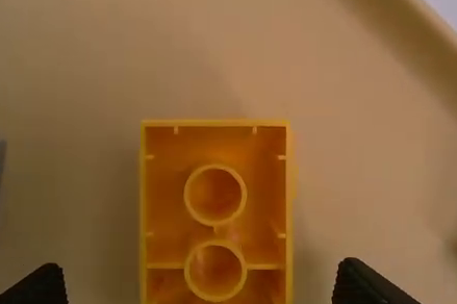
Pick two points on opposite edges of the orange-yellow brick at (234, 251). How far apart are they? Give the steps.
True span: about 3.2 cm
Edge pixels: (141, 251), (292, 251)
Span in the image = 292 - 141 = 151 px
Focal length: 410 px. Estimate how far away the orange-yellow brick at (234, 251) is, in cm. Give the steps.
Depth = focal length * true span / span in the image = 410 * 3.2 / 151 = 8.7 cm
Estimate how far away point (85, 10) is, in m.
0.109
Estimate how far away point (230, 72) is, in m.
0.108
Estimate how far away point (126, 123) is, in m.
0.110
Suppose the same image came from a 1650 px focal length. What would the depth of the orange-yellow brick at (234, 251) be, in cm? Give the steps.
Depth = focal length * true span / span in the image = 1650 * 3.2 / 151 = 35.0 cm
